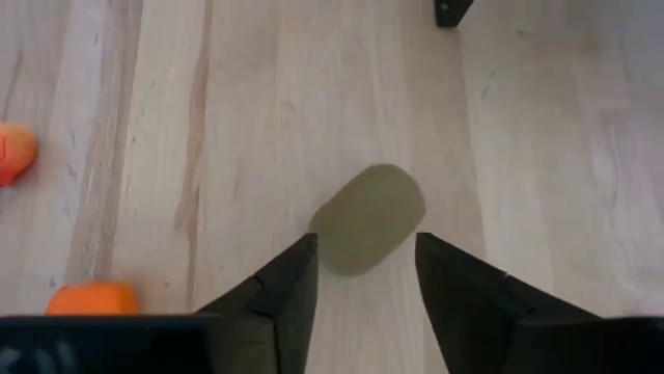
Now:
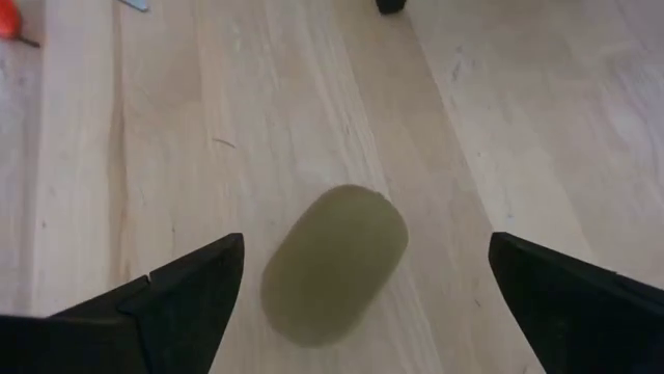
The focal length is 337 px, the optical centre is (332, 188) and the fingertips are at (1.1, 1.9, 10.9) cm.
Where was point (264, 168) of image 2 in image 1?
[317, 134]
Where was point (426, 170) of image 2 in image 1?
[443, 166]
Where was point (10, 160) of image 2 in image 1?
[110, 79]
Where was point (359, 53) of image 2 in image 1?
[412, 57]
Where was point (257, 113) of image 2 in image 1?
[320, 88]
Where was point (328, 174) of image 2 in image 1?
[367, 150]
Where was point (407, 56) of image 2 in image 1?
[449, 69]
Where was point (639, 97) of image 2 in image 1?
[618, 147]
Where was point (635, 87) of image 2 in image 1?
[617, 139]
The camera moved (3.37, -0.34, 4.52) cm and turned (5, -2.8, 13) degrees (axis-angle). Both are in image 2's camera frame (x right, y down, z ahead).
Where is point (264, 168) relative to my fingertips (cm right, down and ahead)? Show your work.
Same point in image 1: (317, 134)
Lens distortion: small
Corrected for the turn = (317, 134) rotated by (-5, 2.8, -13) degrees = (325, 166)
Shift in x = 325 - 264 = 61 px
Pixels from centre = 325 - 332 = -7 px
Depth = (focal length · move right - pixels from centre · move ahead) / shift = (337 · 3.37 - (-7) · 4.52) / 61 = (1135.69 - (-31.64)) / 61 = 1167.33 / 61 = 19.1 cm
Right of the camera = (x - centre x) · depth / focal length = (264 - 332) · 19.1 / 337 = -3.9 cm
Down from the camera = (y - centre y) · depth / focal length = (168 - 188) · 19.1 / 337 = -1.1 cm
From the fingertips = (right, down, depth) - fingertips = (-3.9, -1.1, 19.1) - (1.1, 1.9, 10.9) = (-5.0, -3.0, 8.2) cm
Between the fingers? no
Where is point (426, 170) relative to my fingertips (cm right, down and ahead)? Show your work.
Same point in image 1: (443, 166)
Lens distortion: small
Corrected for the turn = (443, 166) rotated by (-5, 2.8, -13) degrees = (456, 169)
Shift in x = 456 - 426 = 30 px
Pixels from centre = 456 - 332 = 124 px
Depth = (focal length · move right - pixels from centre · move ahead) / shift = (337 · 3.37 - 124 · 4.52) / 30 = (1135.69 - 560.48) / 30 = 575.21 / 30 = 19.2 cm
Right of the camera = (x - centre x) · depth / focal length = (426 - 332) · 19.2 / 337 = 5.4 cm
Down from the camera = (y - centre y) · depth / focal length = (170 - 188) · 19.2 / 337 = -1.0 cm
From the fingertips = (right, down, depth) - fingertips = (5.4, -1.0, 19.2) - (1.1, 1.9, 10.9) = (4.3, -2.9, 8.3) cm
Between the fingers? no
